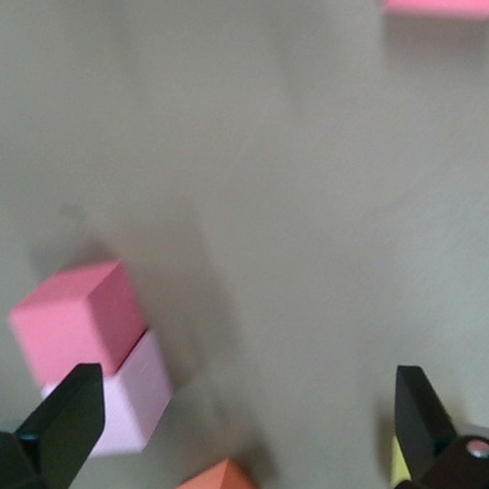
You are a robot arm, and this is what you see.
Determine the axial distance between the fingertips and the pink cube near (81, 316). [centimeters] Say it as you would aloud.
sixteen centimetres

What lateral offset do the fingertips have to make up to be aligned with the pink cube near (81, 316) (centimeters)? Say it as you would aloud.
twelve centimetres left

